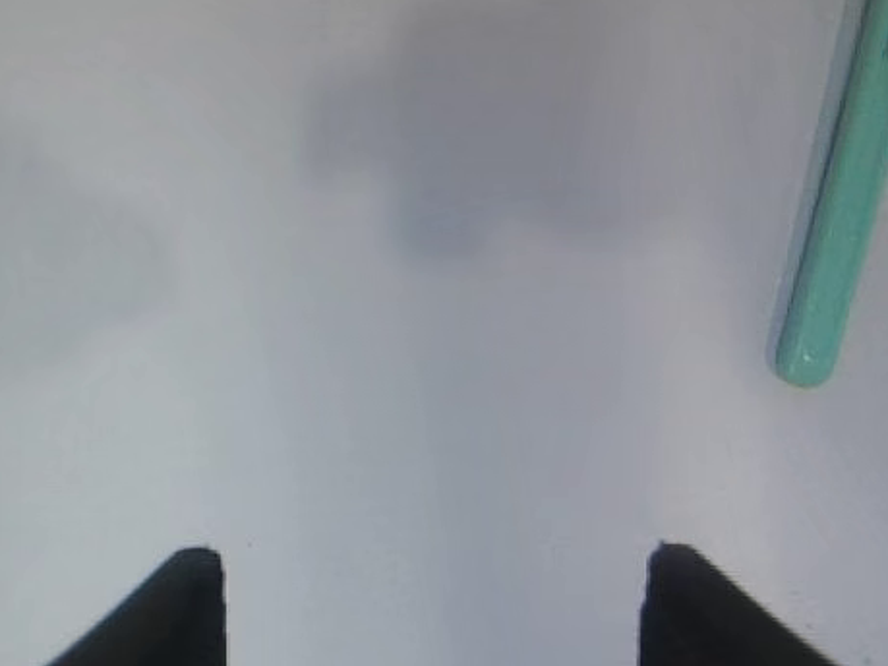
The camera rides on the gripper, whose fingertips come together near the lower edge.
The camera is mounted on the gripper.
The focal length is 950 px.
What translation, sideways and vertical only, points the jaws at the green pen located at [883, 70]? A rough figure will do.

right by 12 centimeters and up by 6 centimeters

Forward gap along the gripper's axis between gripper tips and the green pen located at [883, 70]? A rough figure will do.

17 centimeters

